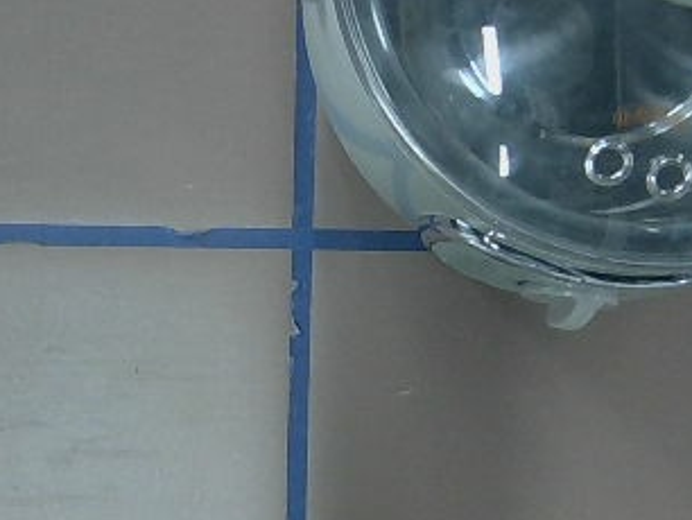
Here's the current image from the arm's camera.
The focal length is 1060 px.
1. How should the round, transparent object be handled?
Grip it gently and keep it level.
2. Which is the closer of the two, the spot seen at [349, 134] or pixel [335, 170]?
The spot seen at [349, 134]
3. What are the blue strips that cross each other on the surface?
They appear to be strips of blue adhesive tape.
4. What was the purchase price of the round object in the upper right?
Cannot be determined from the photo.
